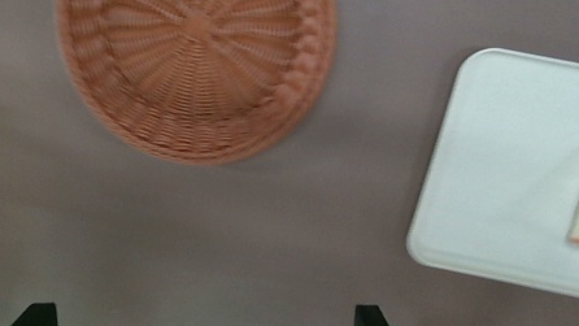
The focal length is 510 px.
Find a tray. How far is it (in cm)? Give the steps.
Position in the image: (491, 170)
Endpoints: (531, 285), (575, 64)
Apparent size = √((575 - 531)² + (285 - 64)²) = 225 px
Physical size ≈ 26.6 cm
Depth = focal length × physical size / apparent size = 510 × 26.6 / 225 = 60.3 cm
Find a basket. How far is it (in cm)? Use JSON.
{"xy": [196, 34], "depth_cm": 56.0}
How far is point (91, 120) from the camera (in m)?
0.618
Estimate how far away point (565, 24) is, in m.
0.520
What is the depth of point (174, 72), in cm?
57.7
